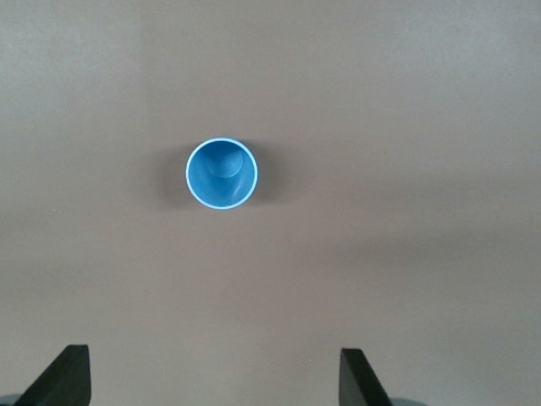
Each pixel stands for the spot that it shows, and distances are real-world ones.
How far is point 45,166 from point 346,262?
43.4cm

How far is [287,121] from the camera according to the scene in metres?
0.56

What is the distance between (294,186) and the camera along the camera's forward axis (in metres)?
0.58

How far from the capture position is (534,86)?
570 mm

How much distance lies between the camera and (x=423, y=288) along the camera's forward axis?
2.076 ft

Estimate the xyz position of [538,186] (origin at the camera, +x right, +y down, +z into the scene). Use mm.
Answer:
(369, -23, 605)

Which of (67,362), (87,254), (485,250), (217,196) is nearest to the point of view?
(67,362)

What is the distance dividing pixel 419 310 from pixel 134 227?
43.2 centimetres

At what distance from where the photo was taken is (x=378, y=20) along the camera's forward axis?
0.53 meters

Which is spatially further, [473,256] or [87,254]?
[473,256]

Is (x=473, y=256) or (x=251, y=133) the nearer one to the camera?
(x=251, y=133)

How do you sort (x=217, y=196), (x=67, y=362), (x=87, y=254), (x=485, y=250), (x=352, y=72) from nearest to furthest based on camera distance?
(x=67, y=362)
(x=217, y=196)
(x=352, y=72)
(x=87, y=254)
(x=485, y=250)

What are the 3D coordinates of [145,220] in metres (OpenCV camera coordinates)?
(-0.172, 0.024, 0.578)

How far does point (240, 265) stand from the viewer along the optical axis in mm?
604

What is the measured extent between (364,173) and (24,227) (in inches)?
18.59

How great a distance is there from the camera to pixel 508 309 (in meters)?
0.65

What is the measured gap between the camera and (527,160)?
0.59 m

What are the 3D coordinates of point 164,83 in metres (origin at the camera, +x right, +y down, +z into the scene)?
(-0.135, -0.153, 0.534)

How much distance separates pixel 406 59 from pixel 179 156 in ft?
1.04

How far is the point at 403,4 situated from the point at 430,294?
1.309ft

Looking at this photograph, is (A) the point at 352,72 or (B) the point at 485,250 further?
(B) the point at 485,250

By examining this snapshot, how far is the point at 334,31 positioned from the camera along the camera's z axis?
0.53m

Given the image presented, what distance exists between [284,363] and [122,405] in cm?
26.2
